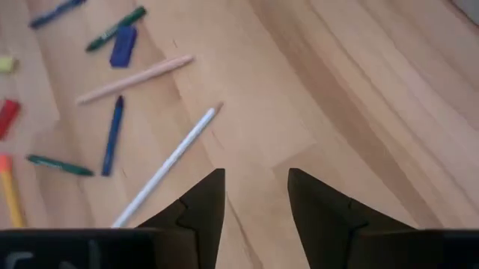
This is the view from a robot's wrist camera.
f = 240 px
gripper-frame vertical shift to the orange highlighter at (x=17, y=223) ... 121 mm down
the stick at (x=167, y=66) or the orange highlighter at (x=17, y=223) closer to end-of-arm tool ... The stick
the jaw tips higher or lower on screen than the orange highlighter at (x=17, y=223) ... Higher
